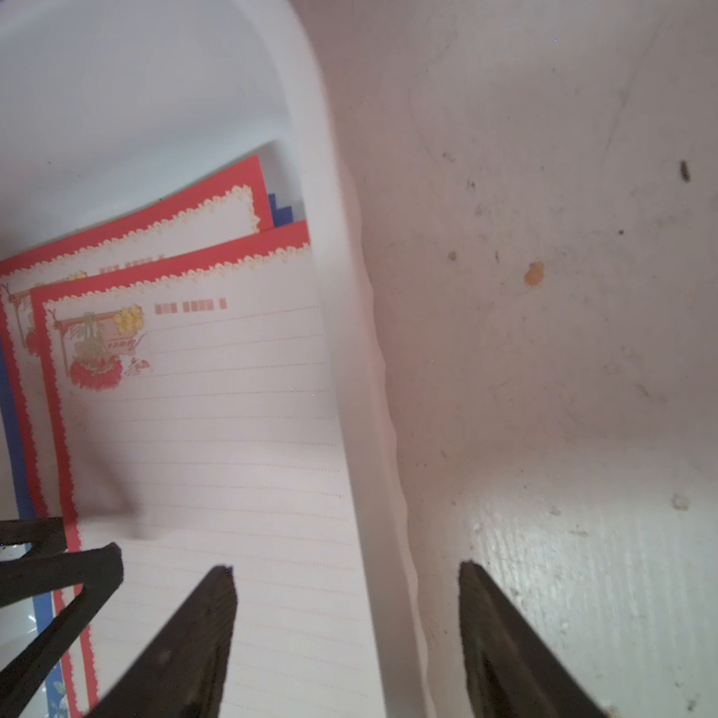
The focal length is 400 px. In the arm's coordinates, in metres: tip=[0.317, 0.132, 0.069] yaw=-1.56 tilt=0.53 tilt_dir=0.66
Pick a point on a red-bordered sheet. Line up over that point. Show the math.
Red-bordered sheet: at (203, 472)
Spot straight below the gripper: (404, 497)
Gap right in the picture ≈ -0.089 m
Gap up in the picture ≈ 0.000 m
Picture right, in the arm's axes = (cos(yaw), sin(yaw)) = (cos(-1.56), sin(-1.56)) = (0.011, -1.000)
Picture up, in the arm's axes = (-sin(yaw), cos(yaw)) = (1.000, 0.011)
Move = gap right × picture right + gap up × picture up = -0.089 × (0.011, -1.000) + 0.000 × (1.000, 0.011) = (-0.001, 0.089) m
Target = tip + move = (0.317, 0.132) + (-0.001, 0.089) = (0.316, 0.221) m
Length of the move = √((-0.001)² + 0.089²) = 0.089 m
Already lined up (within 0.02 m)? 0.089 ≥ 0.02, so no
